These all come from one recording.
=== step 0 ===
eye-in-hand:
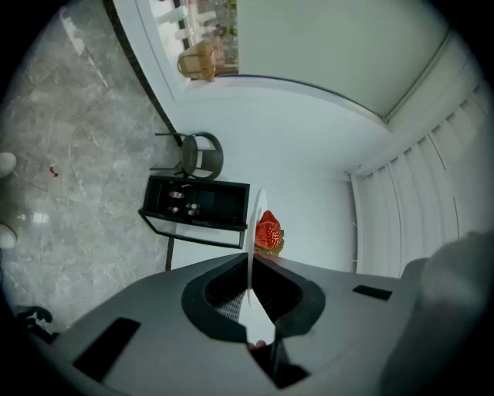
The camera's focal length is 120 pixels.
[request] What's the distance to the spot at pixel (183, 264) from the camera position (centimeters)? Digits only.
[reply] 124
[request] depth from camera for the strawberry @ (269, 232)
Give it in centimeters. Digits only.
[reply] 12
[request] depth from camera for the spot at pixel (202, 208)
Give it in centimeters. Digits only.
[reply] 119
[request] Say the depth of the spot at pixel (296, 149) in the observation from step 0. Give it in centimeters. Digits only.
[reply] 129
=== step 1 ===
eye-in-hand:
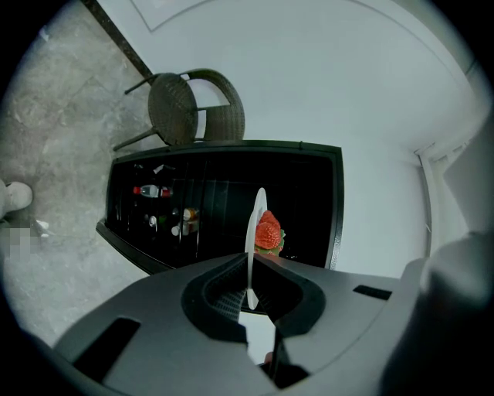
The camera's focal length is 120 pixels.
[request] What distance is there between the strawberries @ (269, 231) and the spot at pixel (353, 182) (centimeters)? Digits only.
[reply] 95
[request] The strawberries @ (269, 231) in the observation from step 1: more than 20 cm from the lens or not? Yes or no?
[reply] no
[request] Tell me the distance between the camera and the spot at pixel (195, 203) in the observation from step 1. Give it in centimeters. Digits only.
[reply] 58
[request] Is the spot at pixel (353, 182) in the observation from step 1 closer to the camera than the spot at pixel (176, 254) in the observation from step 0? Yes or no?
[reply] yes
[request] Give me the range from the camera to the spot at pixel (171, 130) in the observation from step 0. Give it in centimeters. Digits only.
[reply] 112
